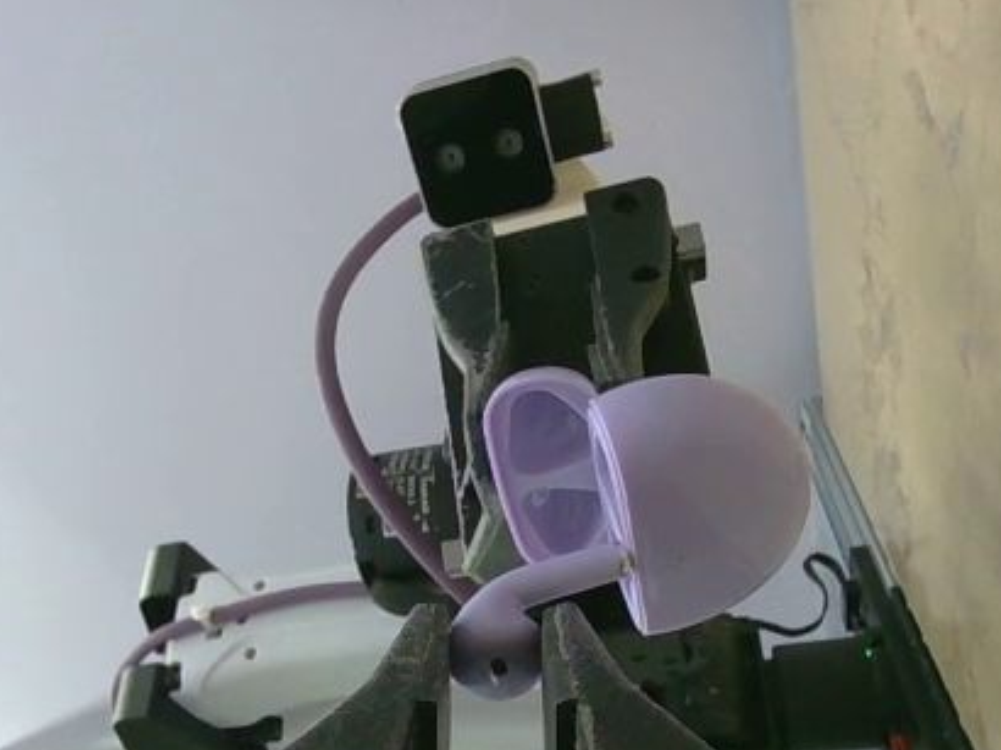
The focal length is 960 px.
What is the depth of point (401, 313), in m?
0.74
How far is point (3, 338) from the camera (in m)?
0.79
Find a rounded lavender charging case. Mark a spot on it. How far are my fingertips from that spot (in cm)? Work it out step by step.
Where the fingertips would meet: pixel (499, 621), depth ≈ 15.0 cm
Rounded lavender charging case: pixel (662, 487), depth ≈ 14.5 cm
Forward = object depth - fingertip depth = 14.5 - 15.0 = -0.5 cm
Right of the fingertips ≈ 2.5 cm
Down from the fingertips ≈ -2.1 cm
Distance = sqrt(forward^2 + right^2 + down^2) = sqrt((-0.5)^2 + 2.5^2 + (-2.1)^2) = 3.3 cm
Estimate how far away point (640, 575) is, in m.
0.15
